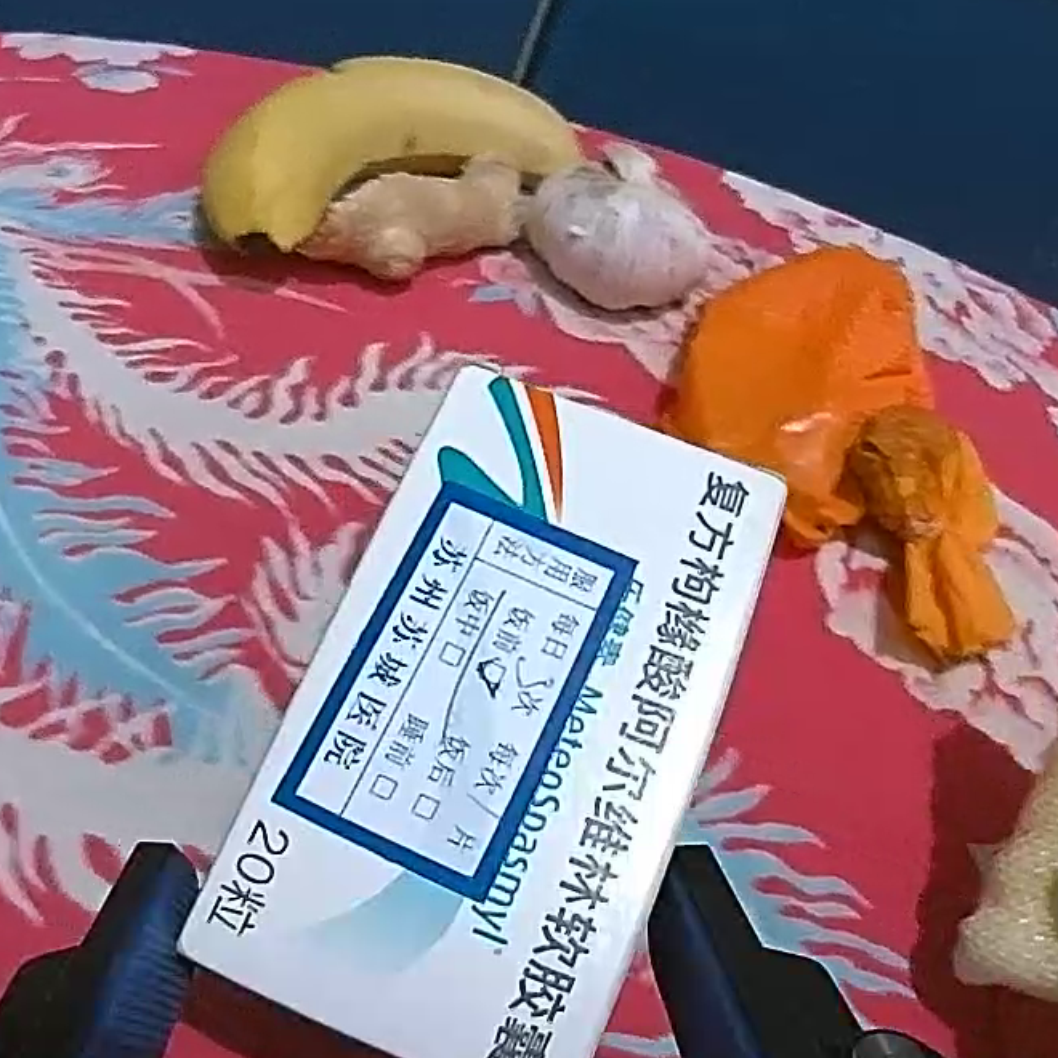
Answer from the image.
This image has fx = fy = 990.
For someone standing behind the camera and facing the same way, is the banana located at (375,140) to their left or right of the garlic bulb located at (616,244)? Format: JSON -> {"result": "left"}
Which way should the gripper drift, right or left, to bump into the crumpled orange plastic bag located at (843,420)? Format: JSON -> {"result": "right"}
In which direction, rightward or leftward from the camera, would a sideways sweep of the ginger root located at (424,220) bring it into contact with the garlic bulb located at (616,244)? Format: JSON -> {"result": "rightward"}
